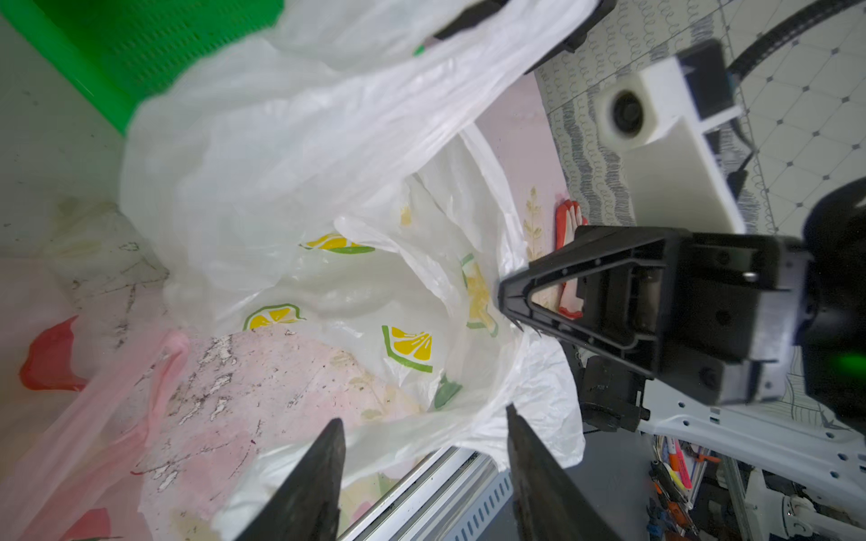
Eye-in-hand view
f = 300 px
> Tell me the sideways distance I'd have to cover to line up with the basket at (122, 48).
left 26cm
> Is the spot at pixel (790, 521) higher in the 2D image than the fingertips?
no
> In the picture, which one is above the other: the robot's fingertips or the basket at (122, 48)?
the basket at (122, 48)
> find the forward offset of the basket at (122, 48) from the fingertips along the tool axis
24cm
